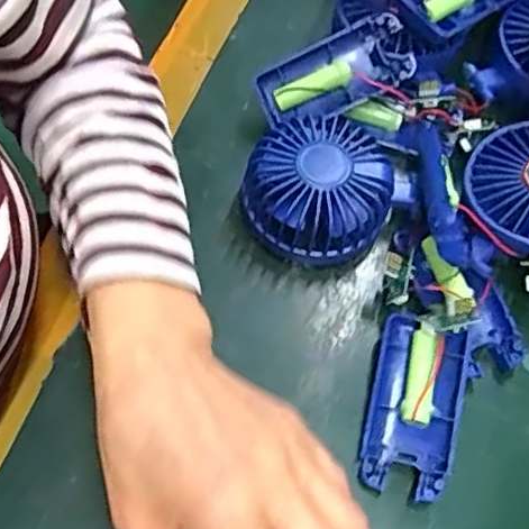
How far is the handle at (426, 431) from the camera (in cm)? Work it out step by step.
Edge pixels: (411, 314), (378, 492)
Actual span ≈ 9.5 cm
Span in the image = √((411 − 378)² + (492 − 314)²) = 181 px
Focal length ≈ 670 px
Distance = focal length × actual span ÷ span in the image = 670 × 9.5 ÷ 181 = 35.2 cm
